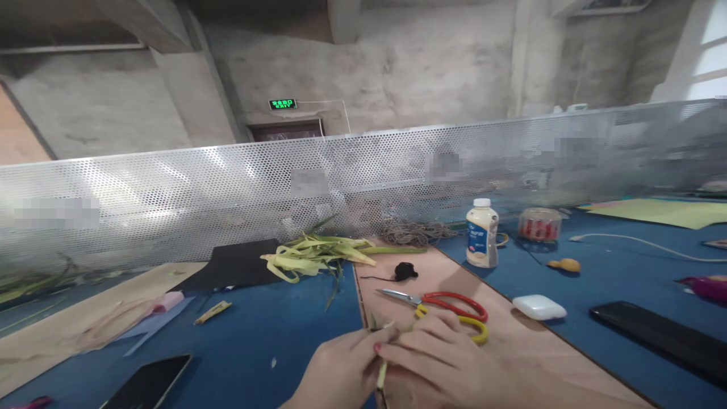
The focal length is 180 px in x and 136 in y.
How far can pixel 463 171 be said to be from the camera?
656 mm

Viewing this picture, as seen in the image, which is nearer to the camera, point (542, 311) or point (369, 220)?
point (542, 311)

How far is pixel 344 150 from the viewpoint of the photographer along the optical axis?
59.3 centimetres

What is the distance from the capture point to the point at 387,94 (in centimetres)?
222.2

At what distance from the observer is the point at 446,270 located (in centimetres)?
44.0

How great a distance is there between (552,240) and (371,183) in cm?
58.1

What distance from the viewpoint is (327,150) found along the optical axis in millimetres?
590

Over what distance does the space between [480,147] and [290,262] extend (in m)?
0.801

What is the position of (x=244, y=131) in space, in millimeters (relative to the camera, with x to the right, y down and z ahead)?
(-1370, -1173, 2196)

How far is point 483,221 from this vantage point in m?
0.400

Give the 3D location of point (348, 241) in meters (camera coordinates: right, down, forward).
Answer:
(-0.024, 0.169, 0.601)

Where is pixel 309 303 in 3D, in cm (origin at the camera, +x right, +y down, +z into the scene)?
(-9.8, 27.9, 37.7)

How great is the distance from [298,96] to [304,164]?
2255 mm

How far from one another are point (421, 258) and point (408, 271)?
10.2 centimetres

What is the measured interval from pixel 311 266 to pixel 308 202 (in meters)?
0.282

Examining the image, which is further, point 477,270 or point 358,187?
point 358,187

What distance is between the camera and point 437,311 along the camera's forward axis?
0.194 m

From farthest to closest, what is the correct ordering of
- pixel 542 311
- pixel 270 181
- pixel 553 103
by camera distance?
1. pixel 553 103
2. pixel 270 181
3. pixel 542 311

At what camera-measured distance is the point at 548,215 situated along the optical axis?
509 millimetres

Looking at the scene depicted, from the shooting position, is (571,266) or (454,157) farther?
(454,157)

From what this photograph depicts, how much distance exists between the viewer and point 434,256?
1.682 ft

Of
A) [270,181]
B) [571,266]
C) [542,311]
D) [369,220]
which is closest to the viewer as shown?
[542,311]

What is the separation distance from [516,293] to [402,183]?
18.50 inches
